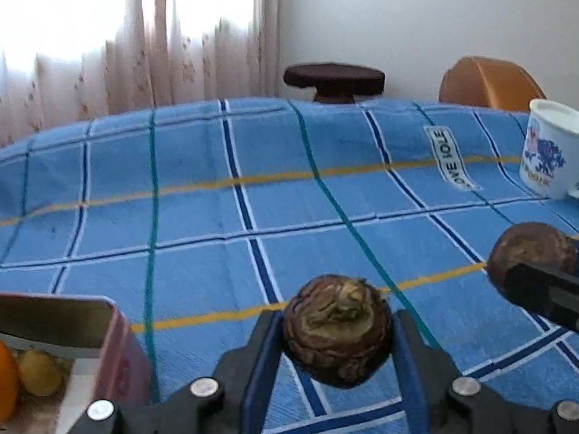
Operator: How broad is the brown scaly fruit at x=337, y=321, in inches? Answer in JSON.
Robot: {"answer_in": 1.4}
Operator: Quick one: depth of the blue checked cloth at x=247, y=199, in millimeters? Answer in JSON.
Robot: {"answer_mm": 303}
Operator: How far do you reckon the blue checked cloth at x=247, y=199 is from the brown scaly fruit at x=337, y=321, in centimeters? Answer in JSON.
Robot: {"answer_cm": 21.8}
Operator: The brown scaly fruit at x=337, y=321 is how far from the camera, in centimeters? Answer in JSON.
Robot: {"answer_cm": 10.8}
